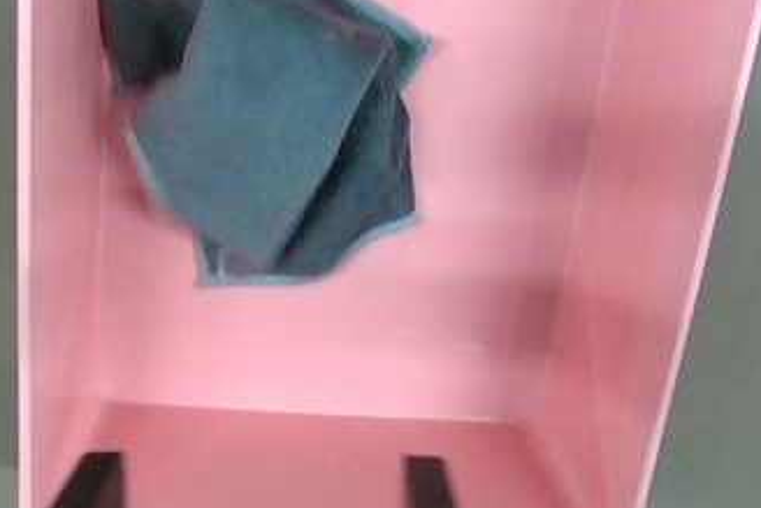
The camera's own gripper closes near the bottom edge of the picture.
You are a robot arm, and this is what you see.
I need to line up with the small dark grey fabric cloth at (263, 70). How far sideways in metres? 0.010 meters to the left.
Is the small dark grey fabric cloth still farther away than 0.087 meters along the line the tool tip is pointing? Yep.
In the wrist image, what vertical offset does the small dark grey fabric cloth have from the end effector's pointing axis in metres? 0.079 meters up.
